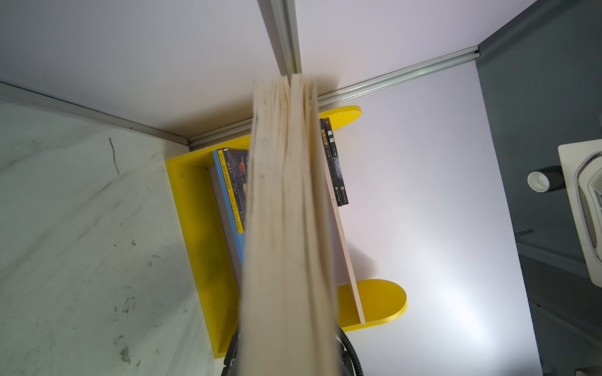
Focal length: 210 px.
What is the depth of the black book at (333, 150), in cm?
48.9
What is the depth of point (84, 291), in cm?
31.4
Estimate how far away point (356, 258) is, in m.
0.732
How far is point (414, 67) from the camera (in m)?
0.652
